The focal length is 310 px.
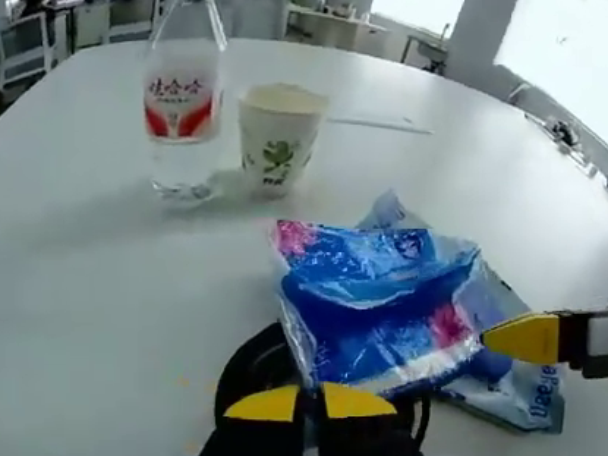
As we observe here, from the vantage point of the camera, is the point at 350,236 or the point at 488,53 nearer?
the point at 350,236

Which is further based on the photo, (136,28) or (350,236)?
(136,28)

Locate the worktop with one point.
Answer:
(37,282)

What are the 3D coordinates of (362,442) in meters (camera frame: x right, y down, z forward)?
(0.016, 0.059, 0.069)

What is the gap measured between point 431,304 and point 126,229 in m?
0.21

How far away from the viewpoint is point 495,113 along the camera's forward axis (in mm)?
853

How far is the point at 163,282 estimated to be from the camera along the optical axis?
0.18 m

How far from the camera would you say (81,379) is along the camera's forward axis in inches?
4.73

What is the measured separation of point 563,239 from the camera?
0.35m

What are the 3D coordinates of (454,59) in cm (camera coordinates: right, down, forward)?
(146.1, -168.9, 245.5)

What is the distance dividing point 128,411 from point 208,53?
0.666 ft

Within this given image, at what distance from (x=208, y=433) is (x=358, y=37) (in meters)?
3.51

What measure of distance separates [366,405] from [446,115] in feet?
2.18

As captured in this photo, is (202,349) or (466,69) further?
(466,69)

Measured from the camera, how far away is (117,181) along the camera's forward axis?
0.24m

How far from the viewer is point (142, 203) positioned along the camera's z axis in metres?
0.23

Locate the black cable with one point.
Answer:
(249,367)

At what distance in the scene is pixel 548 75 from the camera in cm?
164.7

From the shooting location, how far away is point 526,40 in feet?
5.65
